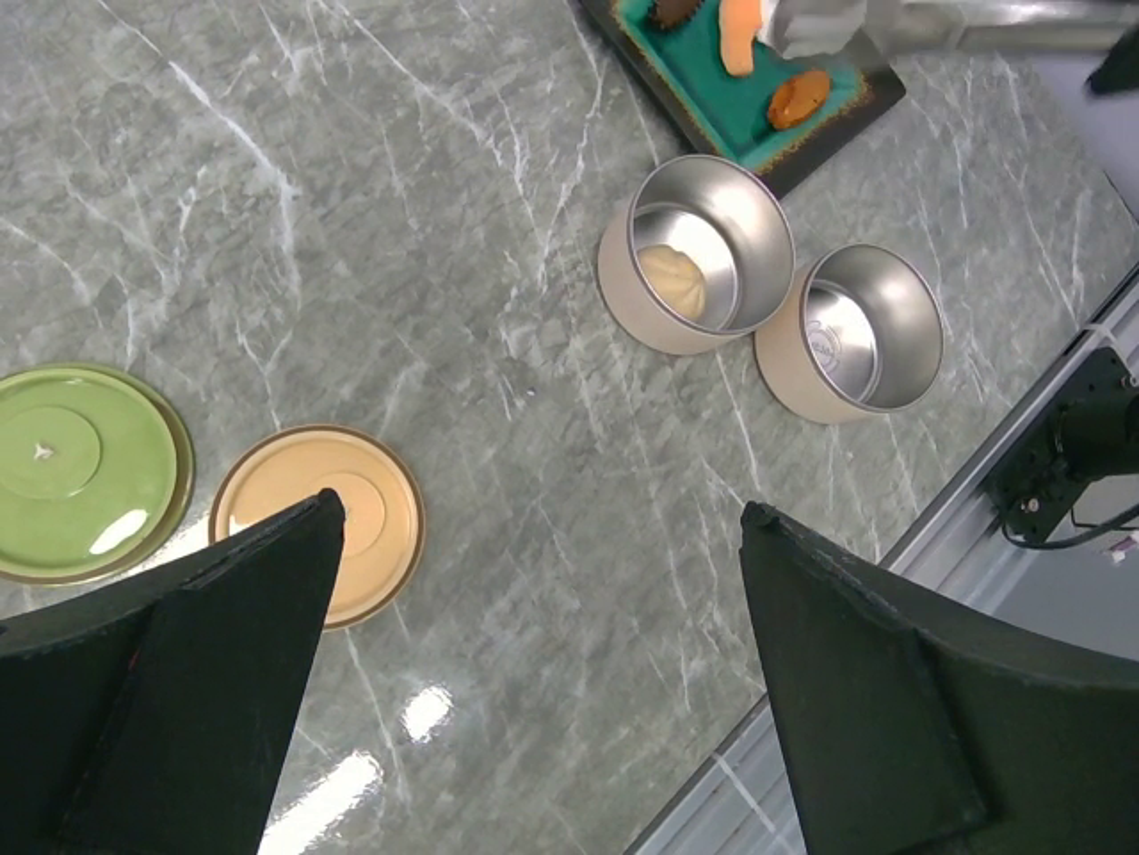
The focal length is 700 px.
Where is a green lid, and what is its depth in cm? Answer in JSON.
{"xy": [89, 455], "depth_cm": 35.1}
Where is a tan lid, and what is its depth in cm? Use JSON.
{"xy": [303, 462], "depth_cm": 38.5}
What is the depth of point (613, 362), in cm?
46.3
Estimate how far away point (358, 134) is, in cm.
43.1
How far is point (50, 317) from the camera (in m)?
0.36
